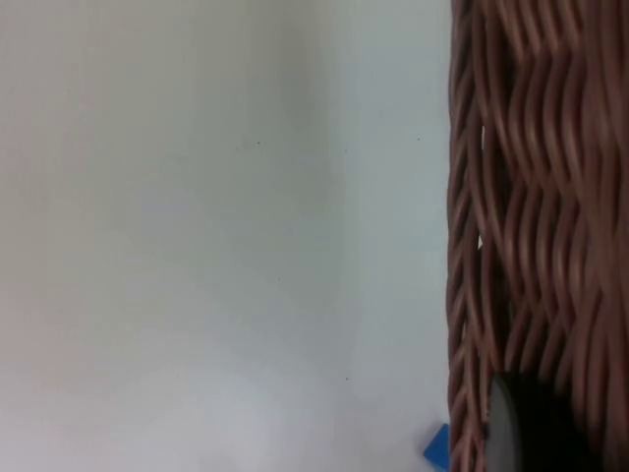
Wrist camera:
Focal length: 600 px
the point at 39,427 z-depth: 30.8 cm
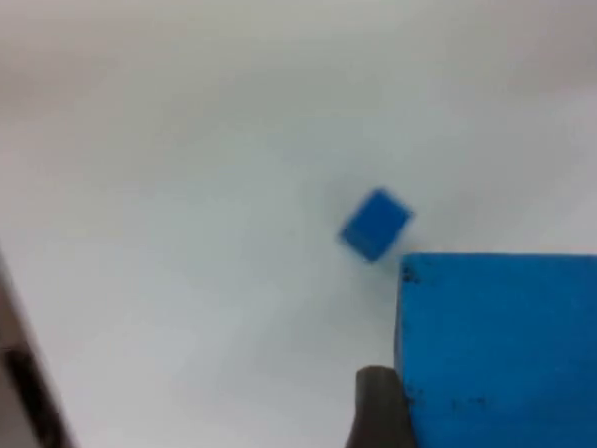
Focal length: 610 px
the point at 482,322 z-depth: 10.0 cm
